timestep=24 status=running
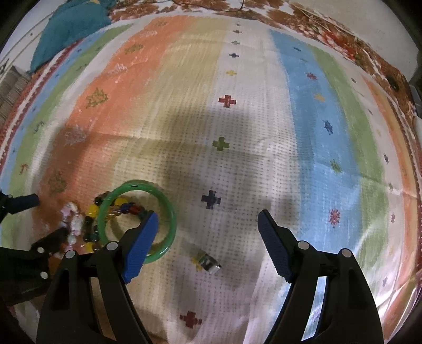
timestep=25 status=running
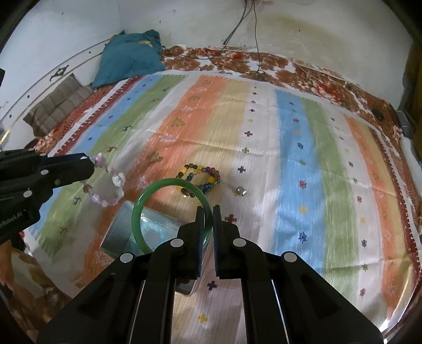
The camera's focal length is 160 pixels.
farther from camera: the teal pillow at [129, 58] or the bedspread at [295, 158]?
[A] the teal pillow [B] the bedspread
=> A
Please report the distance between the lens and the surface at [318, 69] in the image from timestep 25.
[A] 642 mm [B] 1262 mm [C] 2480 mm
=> A
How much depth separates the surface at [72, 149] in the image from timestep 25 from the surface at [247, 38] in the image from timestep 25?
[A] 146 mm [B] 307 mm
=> B
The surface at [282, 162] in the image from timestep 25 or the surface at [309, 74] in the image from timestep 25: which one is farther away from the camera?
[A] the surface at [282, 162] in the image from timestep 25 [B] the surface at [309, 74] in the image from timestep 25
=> B
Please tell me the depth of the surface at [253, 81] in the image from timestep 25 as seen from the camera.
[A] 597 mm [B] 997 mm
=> A
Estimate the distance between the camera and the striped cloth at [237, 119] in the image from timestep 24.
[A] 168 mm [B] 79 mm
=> A
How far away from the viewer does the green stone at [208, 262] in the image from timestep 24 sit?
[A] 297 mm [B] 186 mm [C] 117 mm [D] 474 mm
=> C
